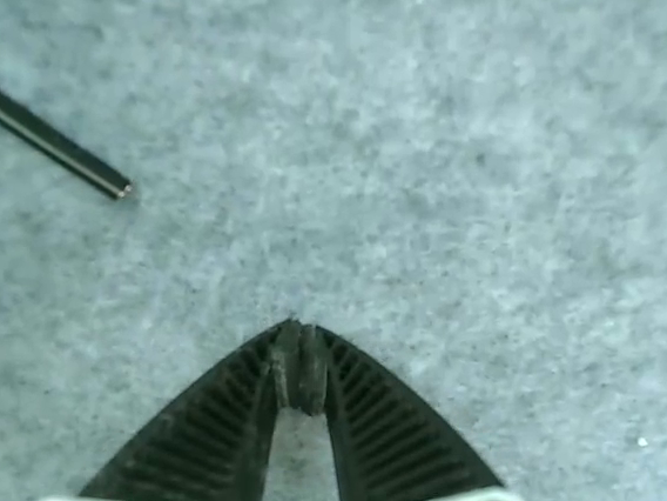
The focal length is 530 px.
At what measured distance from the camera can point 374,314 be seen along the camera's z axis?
0.16 m

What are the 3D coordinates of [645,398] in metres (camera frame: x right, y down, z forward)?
(0.099, 0.047, 0.168)

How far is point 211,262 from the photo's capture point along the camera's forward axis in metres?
0.16

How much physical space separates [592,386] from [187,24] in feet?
0.53

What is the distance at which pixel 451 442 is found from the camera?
0.09m

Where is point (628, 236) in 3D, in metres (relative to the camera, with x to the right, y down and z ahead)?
(0.088, -0.004, 0.157)

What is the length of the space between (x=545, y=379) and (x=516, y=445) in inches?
0.95

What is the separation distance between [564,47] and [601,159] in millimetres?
33

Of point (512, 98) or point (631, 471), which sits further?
point (631, 471)

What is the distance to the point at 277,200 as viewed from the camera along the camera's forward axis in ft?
0.52

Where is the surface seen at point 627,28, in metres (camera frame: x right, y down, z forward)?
(0.081, -0.061, 0.145)

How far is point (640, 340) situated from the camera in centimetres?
16.4

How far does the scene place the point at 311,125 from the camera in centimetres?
15.3

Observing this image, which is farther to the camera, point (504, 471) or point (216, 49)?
point (504, 471)

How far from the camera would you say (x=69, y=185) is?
0.16 meters

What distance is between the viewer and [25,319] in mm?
166

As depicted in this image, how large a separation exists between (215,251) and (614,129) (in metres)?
0.12

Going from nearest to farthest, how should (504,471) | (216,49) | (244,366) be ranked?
1. (244,366)
2. (216,49)
3. (504,471)

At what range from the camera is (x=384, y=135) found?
15.3 cm

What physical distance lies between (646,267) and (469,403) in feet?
0.22

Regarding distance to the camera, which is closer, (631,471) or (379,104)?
(379,104)

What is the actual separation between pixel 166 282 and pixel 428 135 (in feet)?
0.29

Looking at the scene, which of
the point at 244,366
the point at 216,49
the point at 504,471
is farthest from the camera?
the point at 504,471
